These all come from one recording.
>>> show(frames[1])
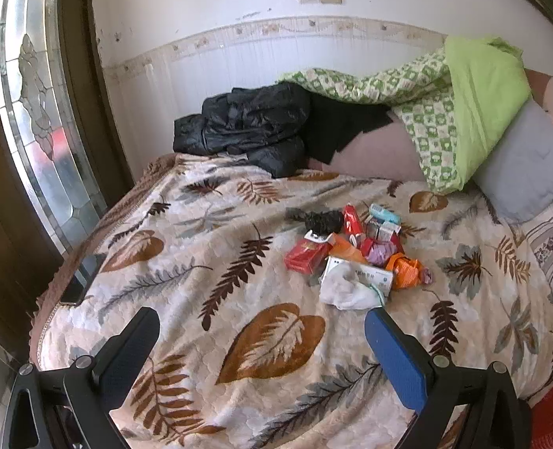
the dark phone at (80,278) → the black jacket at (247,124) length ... 64 cm
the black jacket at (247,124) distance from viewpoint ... 71 cm
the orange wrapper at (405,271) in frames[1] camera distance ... 34 cm
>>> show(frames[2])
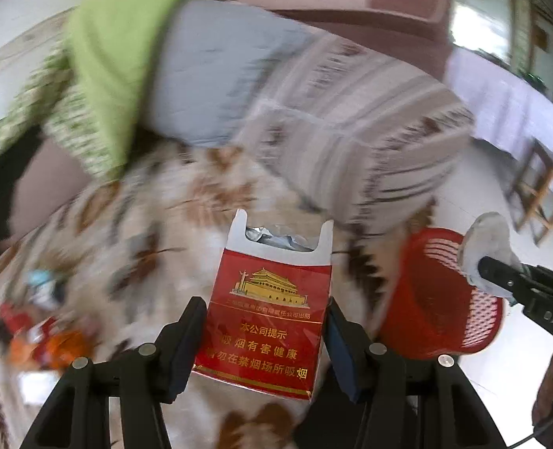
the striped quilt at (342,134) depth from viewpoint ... 32 cm
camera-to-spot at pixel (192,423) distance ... 18 cm
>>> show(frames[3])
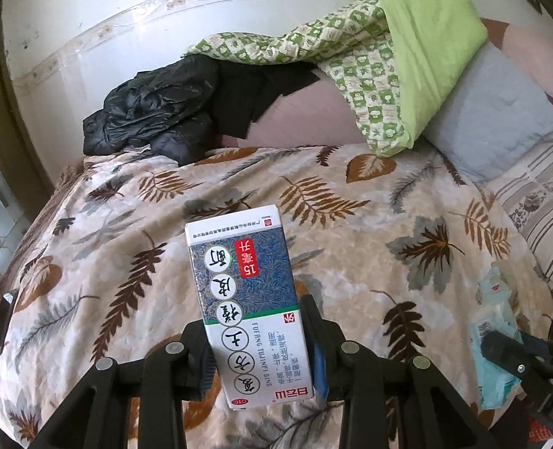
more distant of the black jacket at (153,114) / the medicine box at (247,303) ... the black jacket
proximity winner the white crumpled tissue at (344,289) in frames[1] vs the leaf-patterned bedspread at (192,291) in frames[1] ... the white crumpled tissue
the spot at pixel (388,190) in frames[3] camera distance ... 45 cm
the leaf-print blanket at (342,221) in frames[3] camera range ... 38 cm
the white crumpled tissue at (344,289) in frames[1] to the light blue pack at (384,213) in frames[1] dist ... 23 cm
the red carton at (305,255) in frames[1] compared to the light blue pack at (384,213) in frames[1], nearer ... the red carton
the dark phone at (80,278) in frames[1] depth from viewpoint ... 41 cm
